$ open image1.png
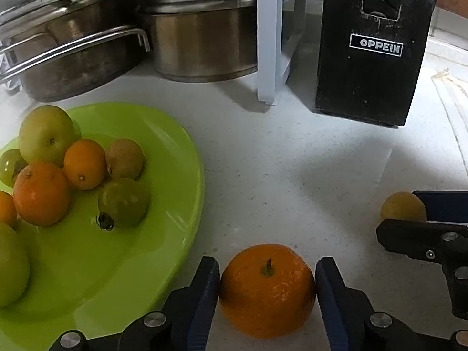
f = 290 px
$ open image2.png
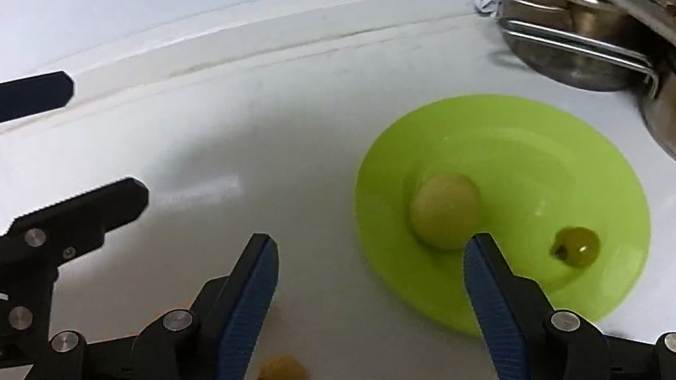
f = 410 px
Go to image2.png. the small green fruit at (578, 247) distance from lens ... 0.229 meters
